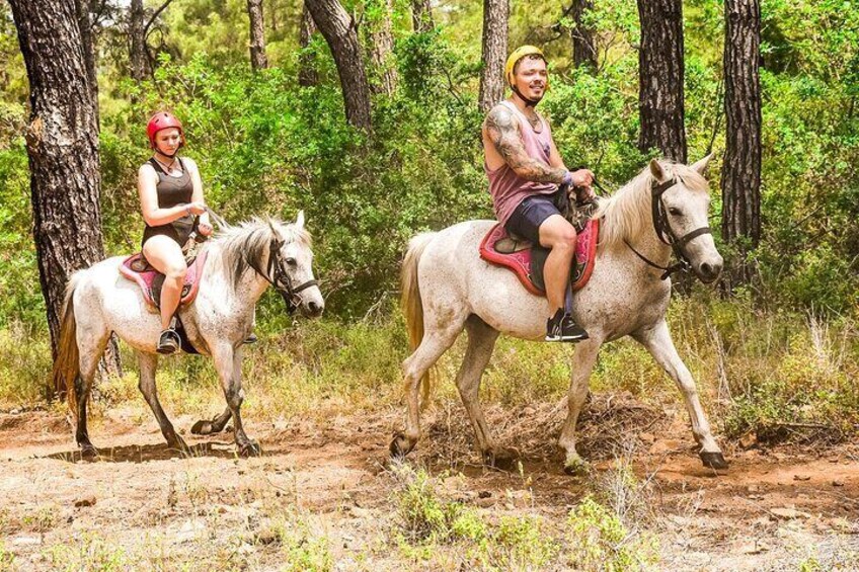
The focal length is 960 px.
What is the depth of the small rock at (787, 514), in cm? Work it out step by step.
Edge pixels: (769, 512), (811, 515)
Real size ≈ 23.6 cm
Apparent size = √((811 - 769)² + (515 - 512)²) = 42 px
Distance = focal length · real size / apparent size = 960 · 23.6 / 42 = 539.4 cm
